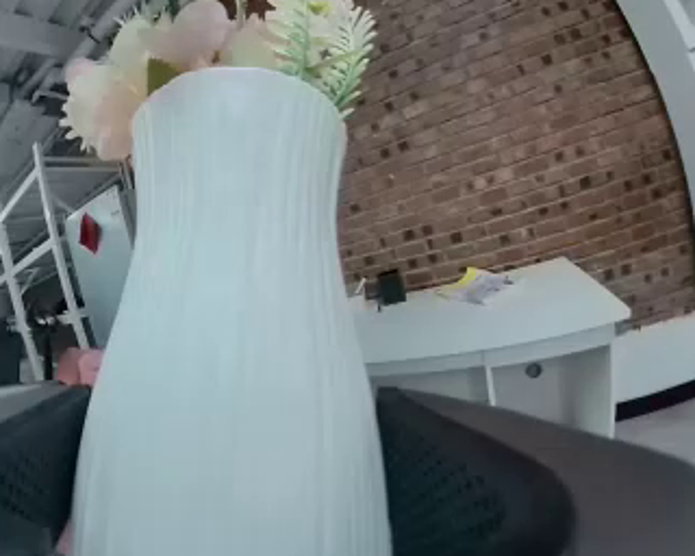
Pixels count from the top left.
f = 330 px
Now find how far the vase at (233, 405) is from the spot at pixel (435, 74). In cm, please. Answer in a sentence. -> Measured point to point, the spot at pixel (435, 74) and the vase at (233, 405) are 144.3 cm apart.
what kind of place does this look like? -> an indoor room, maybe an office or workshop
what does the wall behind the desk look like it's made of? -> brown bricks
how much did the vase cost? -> i can't tell the price of the vase from a photo.
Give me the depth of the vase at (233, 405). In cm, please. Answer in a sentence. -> The photo places the vase at (233, 405) at a depth of 6.0 cm.
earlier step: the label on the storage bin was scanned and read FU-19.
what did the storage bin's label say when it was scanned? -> the storage bin's label read FU-19.
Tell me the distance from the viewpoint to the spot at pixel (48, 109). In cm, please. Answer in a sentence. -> The range from the camera to the spot at pixel (48, 109) is 155.0 cm.
